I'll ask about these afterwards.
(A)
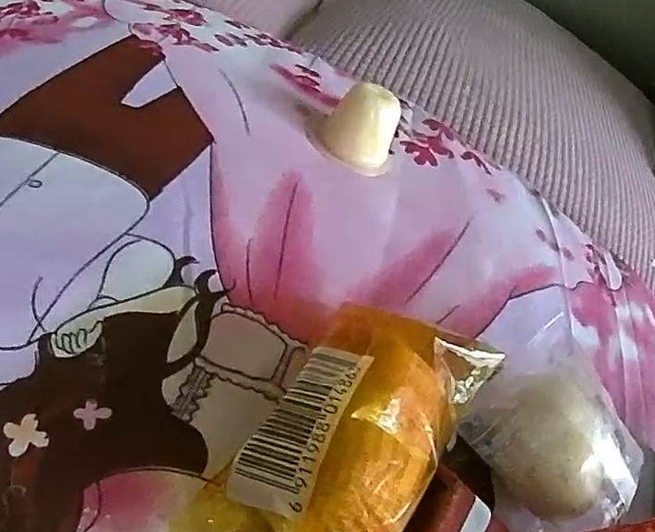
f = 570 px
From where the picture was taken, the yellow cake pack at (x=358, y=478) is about 0.135 m away.
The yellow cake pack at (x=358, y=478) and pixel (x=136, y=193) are 0.131 m apart.
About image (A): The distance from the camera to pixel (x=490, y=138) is 0.395 m.
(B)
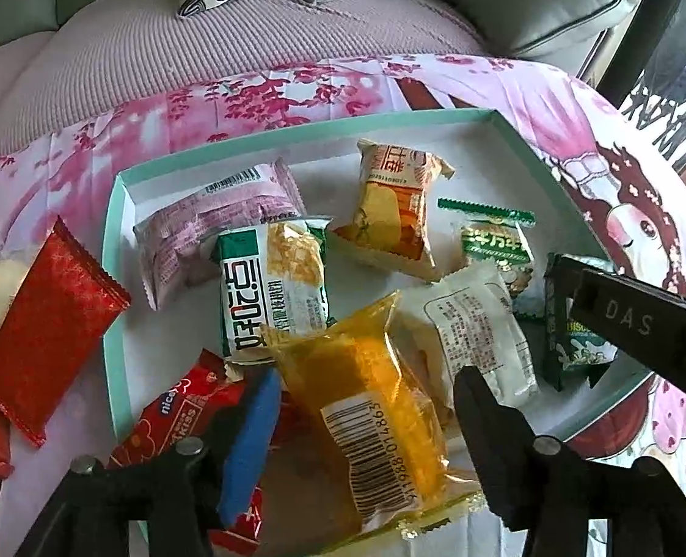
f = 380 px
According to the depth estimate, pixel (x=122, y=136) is 0.259 m from the camera.
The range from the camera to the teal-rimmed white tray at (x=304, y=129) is 0.233 m.
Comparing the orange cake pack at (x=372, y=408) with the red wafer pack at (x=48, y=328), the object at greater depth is the red wafer pack.
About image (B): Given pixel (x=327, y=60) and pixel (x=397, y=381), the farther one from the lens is pixel (x=327, y=60).
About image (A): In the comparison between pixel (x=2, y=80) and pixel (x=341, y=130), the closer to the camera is pixel (x=2, y=80).
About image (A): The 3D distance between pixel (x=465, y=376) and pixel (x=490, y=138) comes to 0.263 m.
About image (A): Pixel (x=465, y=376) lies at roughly 0.178 m from the camera.
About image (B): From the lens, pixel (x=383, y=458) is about 0.115 m away.
